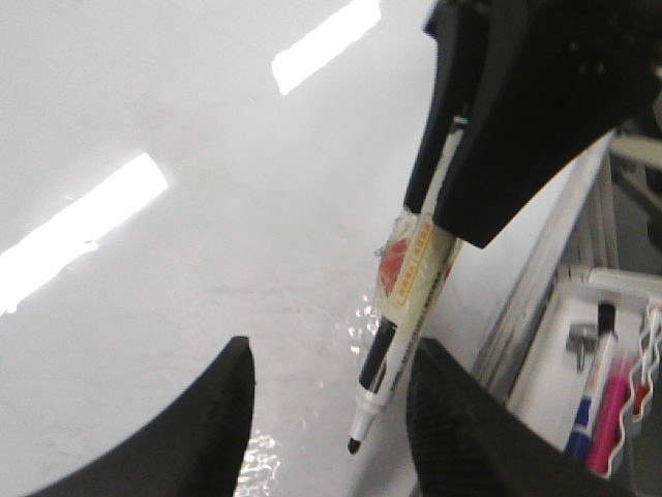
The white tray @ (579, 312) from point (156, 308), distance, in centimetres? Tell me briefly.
Looks like 42.4cm.
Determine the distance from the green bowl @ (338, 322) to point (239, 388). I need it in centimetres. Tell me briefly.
This image doesn't seem to have a green bowl in it.
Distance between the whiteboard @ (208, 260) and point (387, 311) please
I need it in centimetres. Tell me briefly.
Looks like 11.2cm.
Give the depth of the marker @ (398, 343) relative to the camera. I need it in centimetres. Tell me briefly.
The camera is 17.9cm from the marker @ (398, 343).
